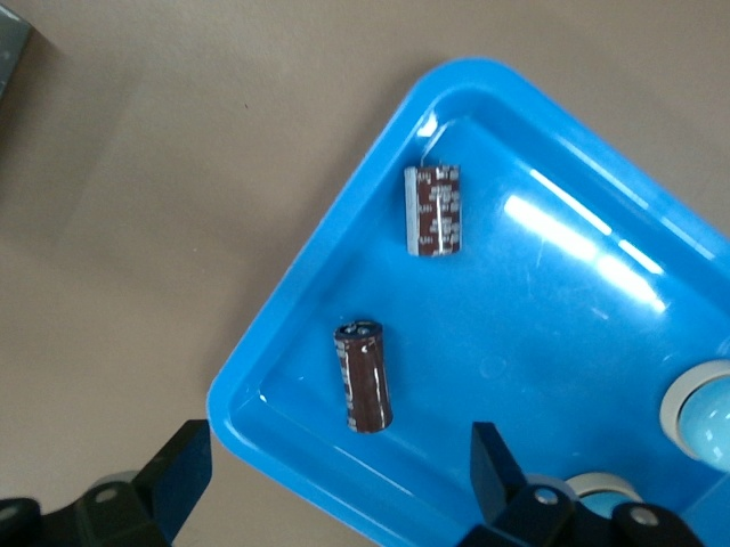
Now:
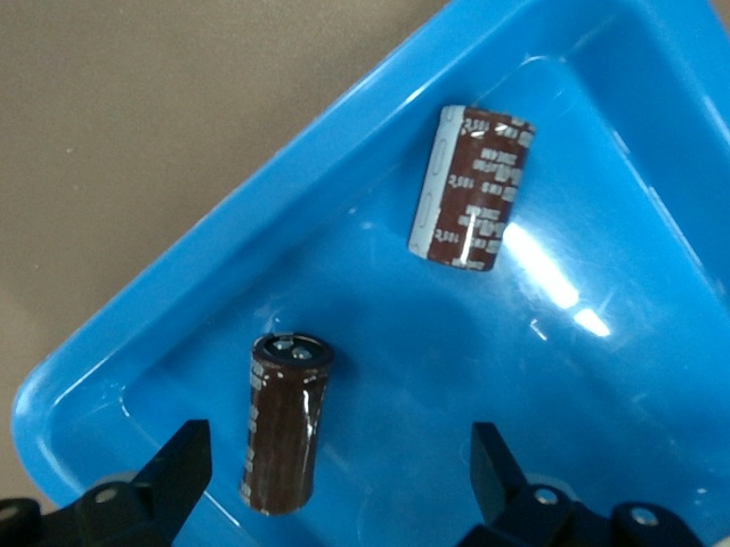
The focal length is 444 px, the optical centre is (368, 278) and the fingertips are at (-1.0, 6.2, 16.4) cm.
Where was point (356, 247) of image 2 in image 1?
[378, 259]
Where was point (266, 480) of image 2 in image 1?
[362, 412]
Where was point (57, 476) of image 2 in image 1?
[240, 441]
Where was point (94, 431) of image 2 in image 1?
[250, 413]
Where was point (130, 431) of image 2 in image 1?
[269, 410]
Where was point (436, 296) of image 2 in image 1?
[433, 276]
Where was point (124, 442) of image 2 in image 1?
[267, 417]
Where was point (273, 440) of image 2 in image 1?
[360, 386]
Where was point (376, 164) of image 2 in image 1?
[376, 209]
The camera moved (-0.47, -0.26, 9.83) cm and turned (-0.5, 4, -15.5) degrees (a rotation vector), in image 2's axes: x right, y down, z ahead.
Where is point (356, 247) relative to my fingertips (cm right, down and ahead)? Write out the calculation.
In image 1: (378, 259)
Lens distortion: small
Corrected for the turn = (378, 259) rotated by (0.5, -4, 15.5) degrees = (353, 254)
Disparity in y = 254 − 247 = 7 px, too small to triangulate
Estimated depth ≈ 16.1 cm
Right of the camera = (x − centre x) × depth / focal length = (356 − 368) × 16.1 / 444 = -0.4 cm
Down from the camera = (y − centre y) × depth / focal length = (247 − 278) × 16.1 / 444 = -1.1 cm
From the fingertips = (right, down, depth) − fingertips = (-0.4, -1.1, 16.1) − (-1.0, 6.2, 16.4) = (0.6, -7.3, -0.3) cm
If I closed now, would that point be between the fingertips? no
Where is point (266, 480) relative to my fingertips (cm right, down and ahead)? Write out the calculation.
In image 1: (362, 412)
Lens distortion: small
Corrected for the turn = (362, 412) rotated by (0.5, -4, 15.5) degrees = (296, 398)
Disparity in y = 398 − 480 = -82 px
Pixels from centre = 398 − 278 = 120 px
Depth = (focal length × move down − pixels from centre × move ahead) / disparity = (444 × (-0.26) − 120 × 9.83) / (-82) = (-115.44 − 1179.6) / (-82) = -1295.04 / (-82) = 15.8 cm
Right of the camera = (x − centre x) × depth / focal length = (266 − 368) × 15.8 / 444 = -3.6 cm
Down from the camera = (y − centre y) × depth / focal length = (480 − 278) × 15.8 / 444 = 7.2 cm
From the fingertips = (right, down, depth) − fingertips = (-3.6, 7.2, 15.8) − (-1.0, 6.2, 16.4) = (-2.6, 1.0, -0.6) cm
If I closed now, would that point be between the fingertips? maybe
